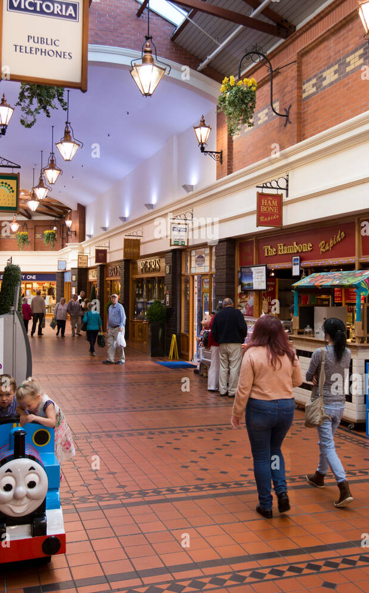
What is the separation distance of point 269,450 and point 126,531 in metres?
1.20

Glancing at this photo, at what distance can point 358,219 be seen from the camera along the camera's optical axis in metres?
8.09

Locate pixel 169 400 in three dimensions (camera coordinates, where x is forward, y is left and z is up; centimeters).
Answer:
(942, 23, -160)

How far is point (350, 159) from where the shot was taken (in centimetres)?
800

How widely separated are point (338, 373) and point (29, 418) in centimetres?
248

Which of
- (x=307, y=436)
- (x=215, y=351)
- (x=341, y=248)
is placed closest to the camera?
(x=307, y=436)

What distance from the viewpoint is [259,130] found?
1095cm

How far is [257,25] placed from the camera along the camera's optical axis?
32.2 ft

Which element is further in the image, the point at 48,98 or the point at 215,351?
the point at 215,351

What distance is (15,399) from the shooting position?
427cm

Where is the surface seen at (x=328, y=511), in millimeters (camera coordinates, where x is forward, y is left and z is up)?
(4710, -1109, -1643)

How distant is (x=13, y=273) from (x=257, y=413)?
2756 mm

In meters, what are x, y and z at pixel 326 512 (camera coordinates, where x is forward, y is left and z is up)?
(4.69, -1.09, -1.64)

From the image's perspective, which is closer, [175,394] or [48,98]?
[48,98]

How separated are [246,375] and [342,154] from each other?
4.81 metres

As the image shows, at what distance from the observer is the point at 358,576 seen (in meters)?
3.63

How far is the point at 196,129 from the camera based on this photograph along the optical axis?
1170 cm

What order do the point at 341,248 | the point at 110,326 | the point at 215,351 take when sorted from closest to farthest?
the point at 341,248, the point at 215,351, the point at 110,326

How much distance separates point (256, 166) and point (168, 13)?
4460 mm

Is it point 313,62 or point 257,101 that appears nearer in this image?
point 313,62

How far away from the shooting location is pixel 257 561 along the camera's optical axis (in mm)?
3831

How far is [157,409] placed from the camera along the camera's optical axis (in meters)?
8.66

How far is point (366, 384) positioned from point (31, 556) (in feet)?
15.5
